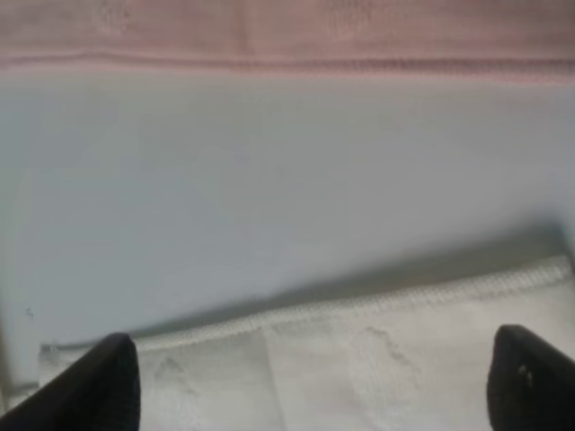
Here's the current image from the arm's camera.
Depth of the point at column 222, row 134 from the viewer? 21.4 centimetres
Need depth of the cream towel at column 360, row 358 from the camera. 21.0 centimetres
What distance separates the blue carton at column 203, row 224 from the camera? No blue carton in view
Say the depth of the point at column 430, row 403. 20.5 centimetres
